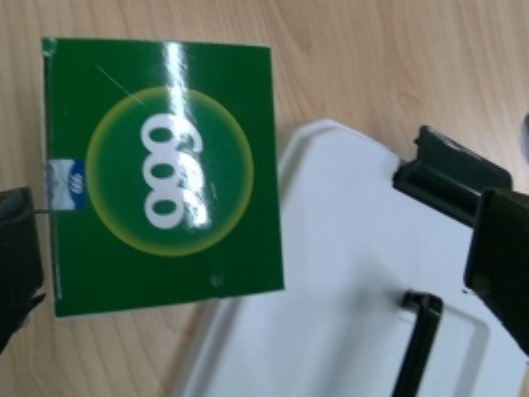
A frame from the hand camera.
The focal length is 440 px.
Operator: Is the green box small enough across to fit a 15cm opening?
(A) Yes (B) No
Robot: A
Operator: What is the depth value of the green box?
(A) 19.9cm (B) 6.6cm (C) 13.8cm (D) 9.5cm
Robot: C
